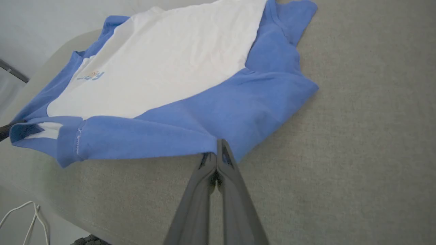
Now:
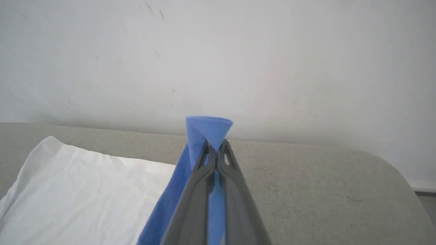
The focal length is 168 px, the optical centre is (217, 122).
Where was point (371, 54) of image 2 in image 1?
out of view
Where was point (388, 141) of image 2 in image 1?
out of view
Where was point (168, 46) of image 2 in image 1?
out of view
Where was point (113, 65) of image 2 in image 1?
out of view
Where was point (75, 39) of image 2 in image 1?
out of view
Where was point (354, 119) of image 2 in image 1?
out of view
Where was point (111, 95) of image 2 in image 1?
out of view
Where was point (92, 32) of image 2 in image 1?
out of view
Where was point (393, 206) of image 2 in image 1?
out of view
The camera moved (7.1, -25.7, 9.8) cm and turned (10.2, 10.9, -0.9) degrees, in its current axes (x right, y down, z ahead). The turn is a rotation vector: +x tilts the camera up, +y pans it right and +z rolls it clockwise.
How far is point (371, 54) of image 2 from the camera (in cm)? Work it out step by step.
Match in image 1: out of view, so can't triangulate
Estimated depth ≈ 25.0 cm
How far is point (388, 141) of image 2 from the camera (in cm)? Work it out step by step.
Match in image 1: out of view, so can't triangulate
Estimated depth ≈ 39.2 cm
